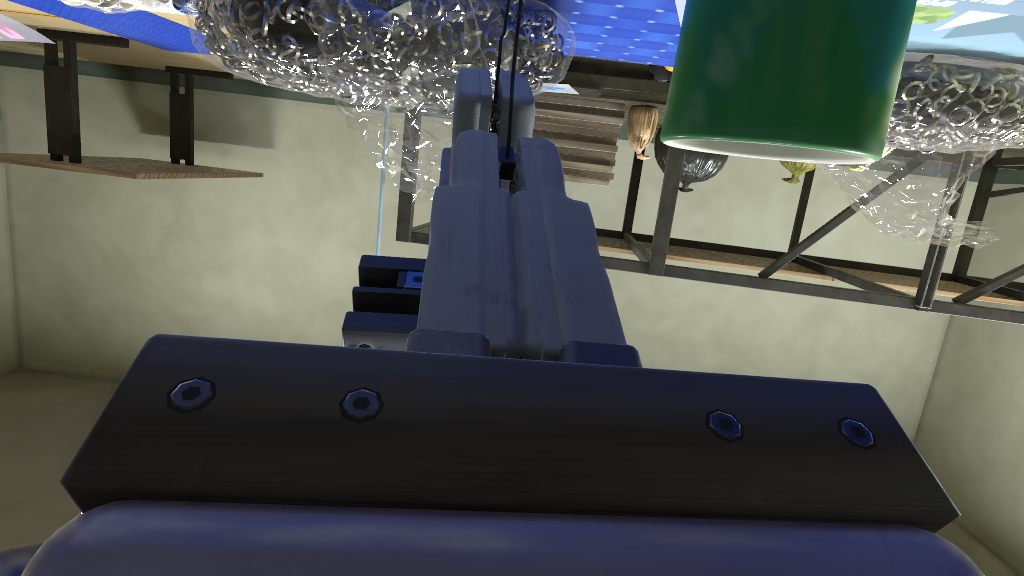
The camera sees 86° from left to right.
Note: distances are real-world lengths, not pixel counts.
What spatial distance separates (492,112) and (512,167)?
0.098 feet

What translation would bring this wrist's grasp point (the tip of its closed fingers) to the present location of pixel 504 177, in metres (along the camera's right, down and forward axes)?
(0.001, 0.001, -0.008)

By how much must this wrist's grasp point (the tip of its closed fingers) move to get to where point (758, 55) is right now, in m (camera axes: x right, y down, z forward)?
(0.084, -0.047, 0.030)

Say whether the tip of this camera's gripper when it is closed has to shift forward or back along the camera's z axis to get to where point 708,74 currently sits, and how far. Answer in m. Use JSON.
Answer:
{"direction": "forward", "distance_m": 0.042}

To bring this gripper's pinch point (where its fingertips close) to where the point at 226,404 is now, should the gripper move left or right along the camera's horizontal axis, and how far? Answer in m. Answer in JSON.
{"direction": "left", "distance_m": 0.027}

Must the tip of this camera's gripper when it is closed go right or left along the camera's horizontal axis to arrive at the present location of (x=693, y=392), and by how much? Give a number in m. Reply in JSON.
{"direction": "right", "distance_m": 0.026}

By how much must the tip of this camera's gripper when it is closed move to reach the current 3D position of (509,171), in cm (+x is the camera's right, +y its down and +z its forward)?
(0.2, -0.1, -0.9)

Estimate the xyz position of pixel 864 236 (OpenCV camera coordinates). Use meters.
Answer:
(3.011, -0.440, 4.695)

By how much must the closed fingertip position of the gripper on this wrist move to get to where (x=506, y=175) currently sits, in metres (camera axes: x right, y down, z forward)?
(0.002, 0.000, -0.009)

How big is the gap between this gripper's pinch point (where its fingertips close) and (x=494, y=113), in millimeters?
24

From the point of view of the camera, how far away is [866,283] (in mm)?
2364

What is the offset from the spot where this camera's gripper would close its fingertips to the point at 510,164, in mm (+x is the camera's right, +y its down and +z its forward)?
(3, -2, -11)

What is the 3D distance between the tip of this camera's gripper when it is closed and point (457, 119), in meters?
0.03

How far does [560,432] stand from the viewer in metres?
0.06

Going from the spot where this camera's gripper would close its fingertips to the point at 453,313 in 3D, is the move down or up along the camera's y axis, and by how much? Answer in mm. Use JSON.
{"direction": "down", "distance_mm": 33}

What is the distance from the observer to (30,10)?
2621mm

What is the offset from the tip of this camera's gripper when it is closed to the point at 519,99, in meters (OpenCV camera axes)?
(0.005, -0.026, 0.011)

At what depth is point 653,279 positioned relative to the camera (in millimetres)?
4838
